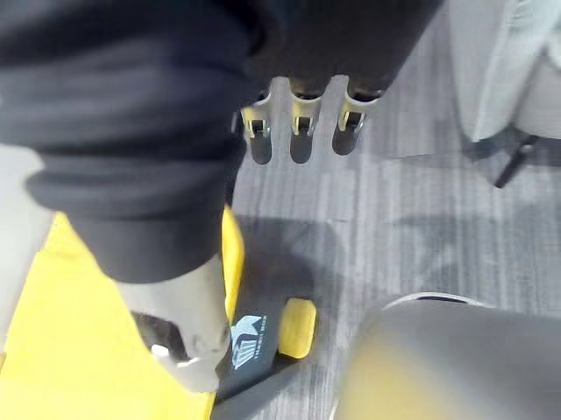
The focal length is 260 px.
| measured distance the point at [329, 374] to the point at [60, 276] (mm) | 539 |
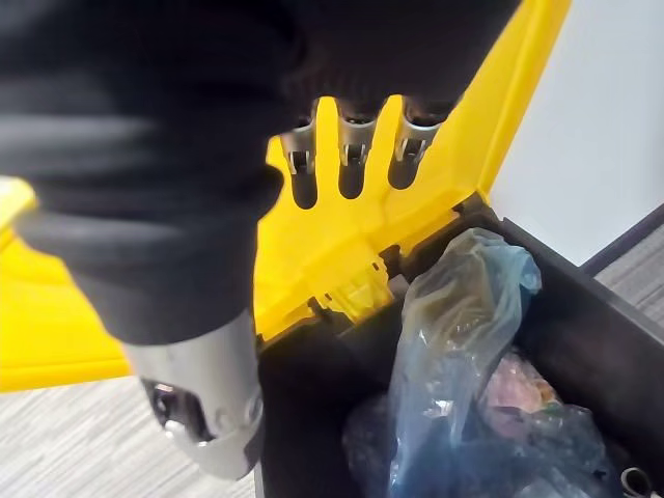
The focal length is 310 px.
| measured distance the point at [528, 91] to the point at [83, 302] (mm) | 380 |
